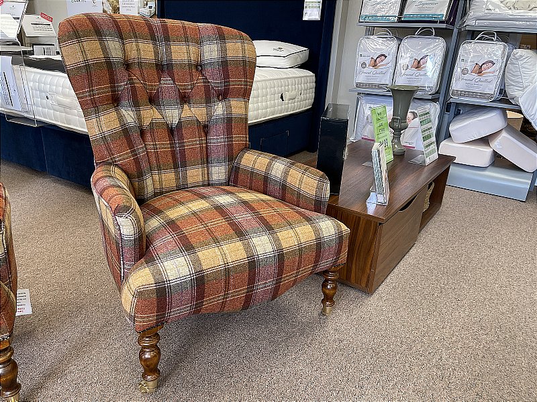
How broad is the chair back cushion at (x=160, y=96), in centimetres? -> Around 67 cm
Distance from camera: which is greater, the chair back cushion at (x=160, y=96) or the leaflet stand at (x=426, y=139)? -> The leaflet stand
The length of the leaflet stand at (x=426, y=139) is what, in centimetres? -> Around 28 cm
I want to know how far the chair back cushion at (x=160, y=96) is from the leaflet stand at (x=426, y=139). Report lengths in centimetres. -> Around 132 cm
